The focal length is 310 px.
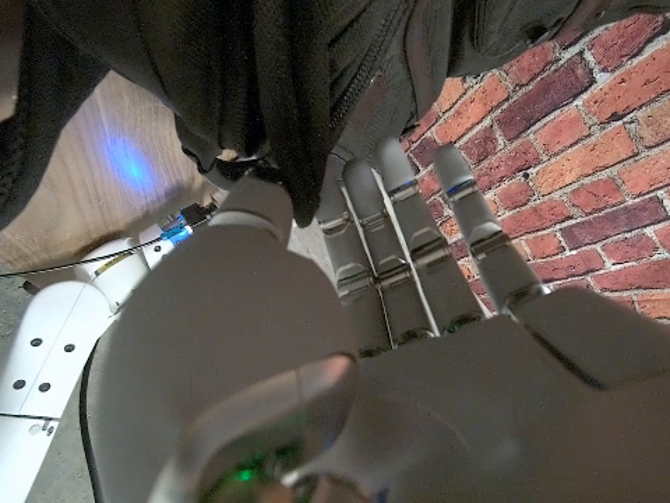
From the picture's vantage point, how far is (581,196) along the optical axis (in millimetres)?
599

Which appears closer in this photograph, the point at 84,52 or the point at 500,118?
the point at 84,52

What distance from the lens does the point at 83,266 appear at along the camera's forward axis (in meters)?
0.412

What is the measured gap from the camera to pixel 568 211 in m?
0.632

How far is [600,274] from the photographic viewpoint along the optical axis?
655mm

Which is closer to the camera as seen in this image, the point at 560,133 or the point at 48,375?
the point at 48,375

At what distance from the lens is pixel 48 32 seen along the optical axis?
0.152m

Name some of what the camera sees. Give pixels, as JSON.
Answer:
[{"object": "backpack", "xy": [281, 84]}]

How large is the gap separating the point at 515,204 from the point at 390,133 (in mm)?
586

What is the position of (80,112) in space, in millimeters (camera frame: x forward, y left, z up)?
(241, 175, 88)

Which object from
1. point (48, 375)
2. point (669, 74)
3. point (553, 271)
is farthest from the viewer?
point (553, 271)

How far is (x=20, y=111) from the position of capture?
154mm

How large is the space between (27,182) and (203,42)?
0.378 ft

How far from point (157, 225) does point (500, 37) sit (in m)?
0.470

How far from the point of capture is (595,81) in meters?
0.494

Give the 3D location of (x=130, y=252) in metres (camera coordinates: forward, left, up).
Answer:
(0.418, 0.249, -0.002)

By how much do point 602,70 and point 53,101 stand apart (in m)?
0.696

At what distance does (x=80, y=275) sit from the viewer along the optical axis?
41.4 cm
